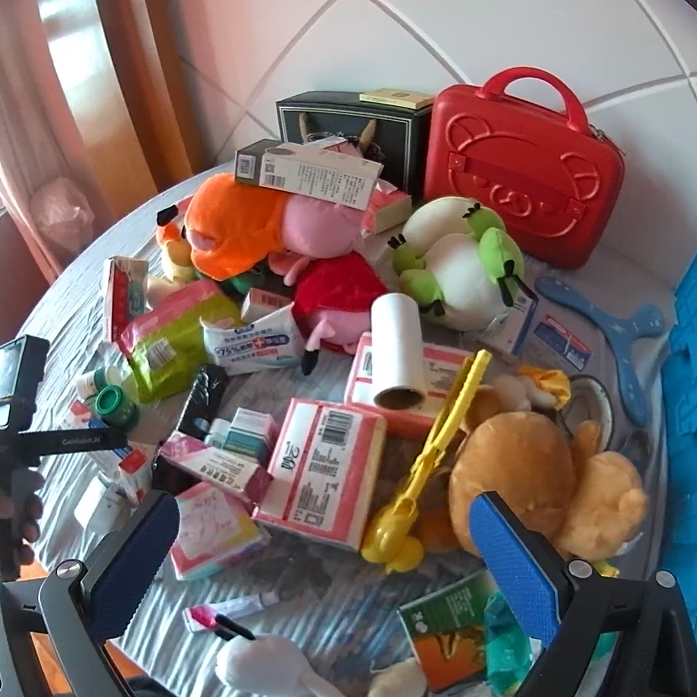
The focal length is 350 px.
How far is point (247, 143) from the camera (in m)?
0.723
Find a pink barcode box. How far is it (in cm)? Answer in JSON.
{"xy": [323, 468], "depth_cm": 28.1}
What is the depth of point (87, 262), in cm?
57.4
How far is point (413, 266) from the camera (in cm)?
37.7
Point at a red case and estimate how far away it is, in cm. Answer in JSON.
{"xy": [536, 163], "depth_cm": 33.8}
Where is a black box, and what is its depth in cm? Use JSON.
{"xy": [403, 130], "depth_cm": 43.2}
